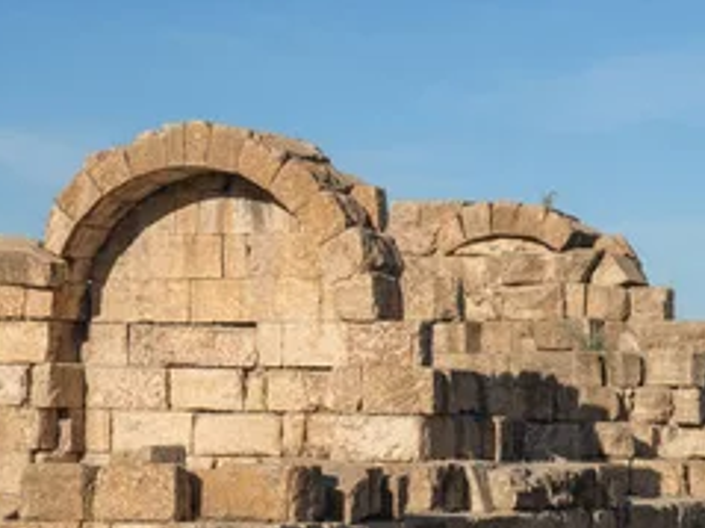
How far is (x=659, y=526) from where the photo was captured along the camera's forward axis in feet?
50.6

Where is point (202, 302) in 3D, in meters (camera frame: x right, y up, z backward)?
(-1.17, -0.30, -15.50)

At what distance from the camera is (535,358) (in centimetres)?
1968

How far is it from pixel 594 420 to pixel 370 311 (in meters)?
5.45

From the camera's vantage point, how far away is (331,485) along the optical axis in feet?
36.5

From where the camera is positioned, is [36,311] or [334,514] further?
[36,311]

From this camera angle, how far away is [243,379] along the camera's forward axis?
1510 cm

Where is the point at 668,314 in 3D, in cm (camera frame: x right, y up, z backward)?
(312, -50, -2006)

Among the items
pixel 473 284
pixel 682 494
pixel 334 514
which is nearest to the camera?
pixel 334 514

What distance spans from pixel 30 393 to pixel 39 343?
0.40 meters

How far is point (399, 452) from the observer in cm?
1419

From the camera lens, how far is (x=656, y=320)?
19904 mm

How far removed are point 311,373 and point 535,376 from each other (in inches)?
138

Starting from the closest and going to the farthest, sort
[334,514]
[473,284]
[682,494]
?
[334,514]
[682,494]
[473,284]

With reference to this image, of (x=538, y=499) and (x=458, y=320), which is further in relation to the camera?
(x=458, y=320)

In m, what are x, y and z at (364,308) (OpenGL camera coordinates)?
(0.08, -0.32, -14.39)

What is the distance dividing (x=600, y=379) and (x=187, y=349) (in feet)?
18.5

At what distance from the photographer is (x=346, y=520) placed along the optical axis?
11.0m

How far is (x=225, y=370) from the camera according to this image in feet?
49.9

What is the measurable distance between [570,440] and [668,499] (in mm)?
1884

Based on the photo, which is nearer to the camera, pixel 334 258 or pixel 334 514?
pixel 334 514

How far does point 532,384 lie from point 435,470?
485cm

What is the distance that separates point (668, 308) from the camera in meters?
20.0
